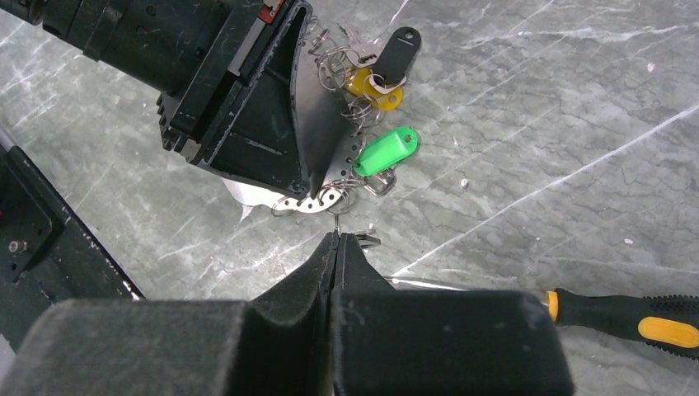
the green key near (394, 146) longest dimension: 1.9 inches
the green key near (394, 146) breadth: 0.9 inches
